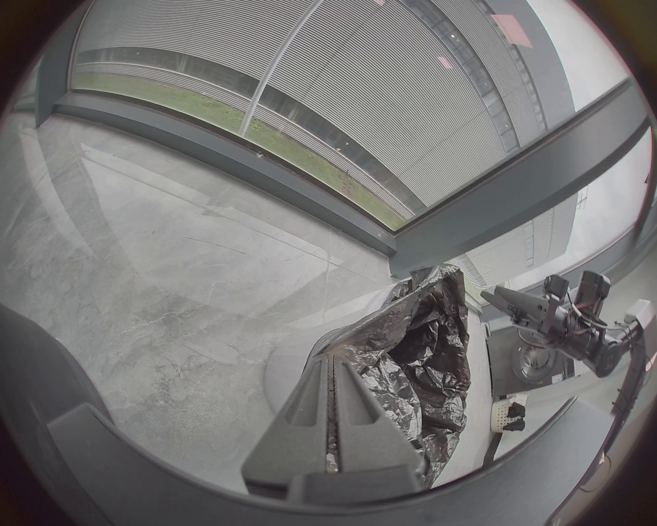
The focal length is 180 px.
The camera depth at point 405,237 is 57.1 centimeters.
From where the picture was taken, point 252,217 is about 36.8 centimeters away.
The estimated depth of point 352,306 from the camera is 45.2 centimeters.
Point 234,215 has a depth from the camera of 34.2 centimeters.
